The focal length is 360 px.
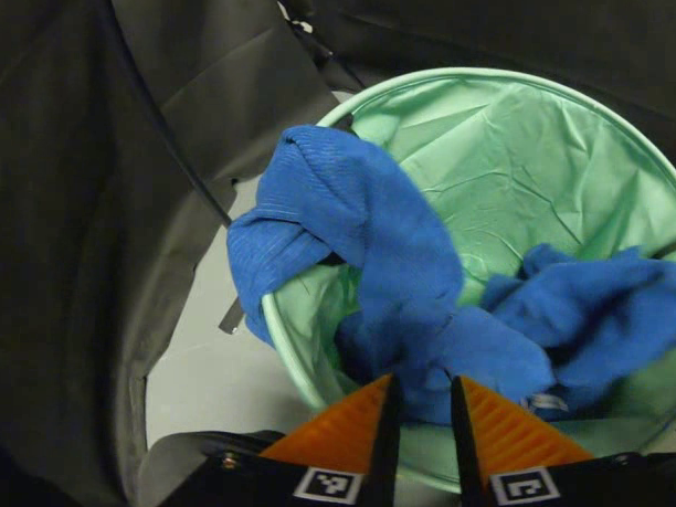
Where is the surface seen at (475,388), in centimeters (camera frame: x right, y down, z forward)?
(5.4, 6.6, 13.2)

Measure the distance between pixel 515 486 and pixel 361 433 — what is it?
2.21 inches

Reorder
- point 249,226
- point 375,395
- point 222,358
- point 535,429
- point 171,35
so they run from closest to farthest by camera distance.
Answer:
point 535,429 < point 375,395 < point 249,226 < point 171,35 < point 222,358

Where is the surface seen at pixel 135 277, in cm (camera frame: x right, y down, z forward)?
(-43.5, 6.6, 65.6)

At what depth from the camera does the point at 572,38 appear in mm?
421

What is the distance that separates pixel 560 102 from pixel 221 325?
0.71 m

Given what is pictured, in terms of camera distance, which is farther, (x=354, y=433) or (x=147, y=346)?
(x=147, y=346)

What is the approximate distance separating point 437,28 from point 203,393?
0.97 m

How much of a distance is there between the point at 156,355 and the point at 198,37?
74.4 cm

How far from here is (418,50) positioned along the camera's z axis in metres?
0.63

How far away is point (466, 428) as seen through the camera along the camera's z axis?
0.10 meters

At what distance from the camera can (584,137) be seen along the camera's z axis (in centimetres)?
26.3

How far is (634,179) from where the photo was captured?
0.25 meters

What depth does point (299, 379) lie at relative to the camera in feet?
0.50

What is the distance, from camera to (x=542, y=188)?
350 millimetres

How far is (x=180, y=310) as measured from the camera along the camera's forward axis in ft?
2.38

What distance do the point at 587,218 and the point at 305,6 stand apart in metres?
0.76

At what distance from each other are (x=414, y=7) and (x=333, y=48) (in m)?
0.26

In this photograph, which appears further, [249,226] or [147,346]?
[147,346]

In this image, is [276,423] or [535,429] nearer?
[535,429]

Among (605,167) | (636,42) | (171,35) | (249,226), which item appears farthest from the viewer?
(171,35)

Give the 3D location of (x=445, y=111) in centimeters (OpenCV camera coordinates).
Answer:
(9.2, -14.6, 28.3)

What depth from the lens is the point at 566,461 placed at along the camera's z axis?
2.76 inches
